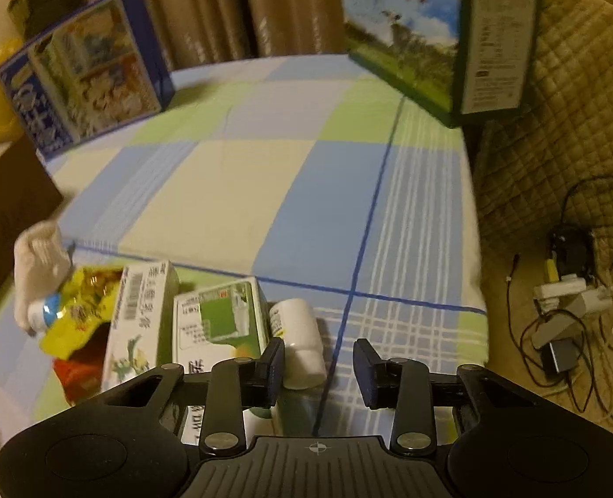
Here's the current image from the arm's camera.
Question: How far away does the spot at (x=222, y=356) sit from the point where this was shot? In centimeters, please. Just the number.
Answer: 17.0

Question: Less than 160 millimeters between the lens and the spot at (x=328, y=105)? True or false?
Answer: false

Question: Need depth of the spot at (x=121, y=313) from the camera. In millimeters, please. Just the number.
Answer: 197

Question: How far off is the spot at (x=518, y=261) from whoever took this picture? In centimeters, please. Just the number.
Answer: 56.3

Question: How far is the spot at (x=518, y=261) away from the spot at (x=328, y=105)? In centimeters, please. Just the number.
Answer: 47.8

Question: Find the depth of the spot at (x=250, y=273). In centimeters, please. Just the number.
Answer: 24.1

